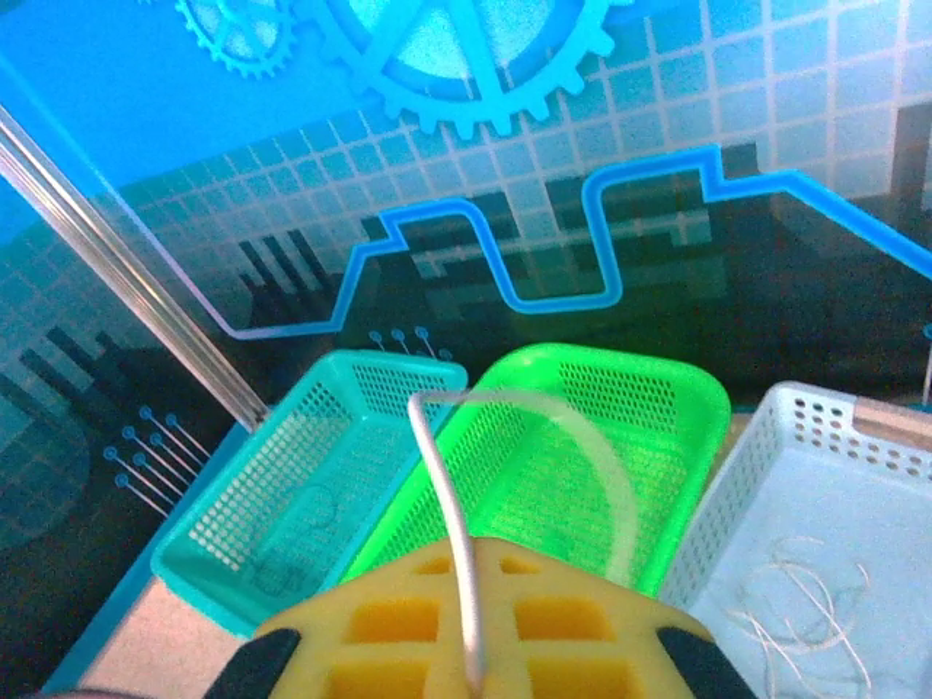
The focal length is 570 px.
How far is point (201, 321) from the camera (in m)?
0.866
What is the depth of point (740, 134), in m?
0.435
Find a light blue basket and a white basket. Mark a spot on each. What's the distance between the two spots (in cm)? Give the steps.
Light blue basket: pixel (273, 532), depth: about 72.6 cm
White basket: pixel (823, 481), depth: about 51.5 cm
Offset across the image: about 58.4 cm
Depth offset = 72.6 - 51.5 = 21.1 cm
Total distance = sqrt(offset across the image^2 + depth offset^2) = sqrt(58.4^2 + 21.1^2) = 62.1 cm
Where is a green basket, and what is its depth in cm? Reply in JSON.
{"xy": [529, 488], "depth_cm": 63.2}
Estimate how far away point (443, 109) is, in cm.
50.1
